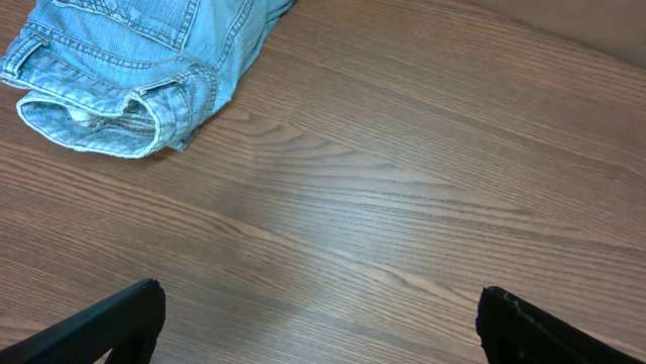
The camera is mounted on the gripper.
Which direction along each gripper axis, and how far, to get the fingertips on the denim shorts at pixel column 131, row 66? Tell me briefly.
Travel 201 millimeters left, 32 millimeters up and 288 millimeters forward.
